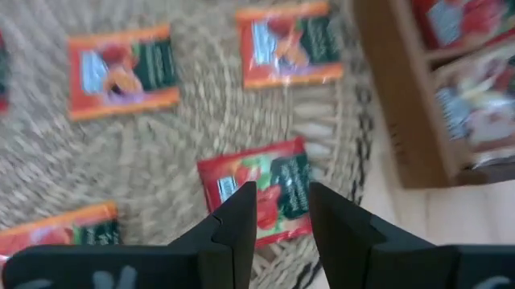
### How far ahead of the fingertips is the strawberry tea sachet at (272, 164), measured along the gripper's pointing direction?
Around 2.8in to go.

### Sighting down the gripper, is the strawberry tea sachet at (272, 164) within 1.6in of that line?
yes

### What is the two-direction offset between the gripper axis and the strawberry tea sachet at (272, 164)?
You'd move 0.1in to the left and 0.8in down.

